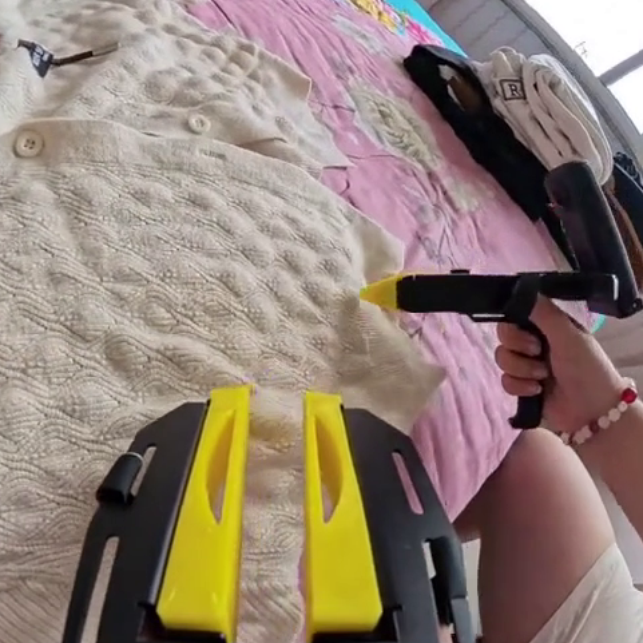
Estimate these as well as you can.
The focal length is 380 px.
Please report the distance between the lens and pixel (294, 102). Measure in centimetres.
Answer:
38.6 cm
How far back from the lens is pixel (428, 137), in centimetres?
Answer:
55.0 cm
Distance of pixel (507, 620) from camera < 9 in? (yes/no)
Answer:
No
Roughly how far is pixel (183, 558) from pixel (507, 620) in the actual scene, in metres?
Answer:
0.470 m
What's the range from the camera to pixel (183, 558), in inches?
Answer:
2.4 in
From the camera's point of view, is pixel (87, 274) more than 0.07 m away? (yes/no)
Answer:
Yes
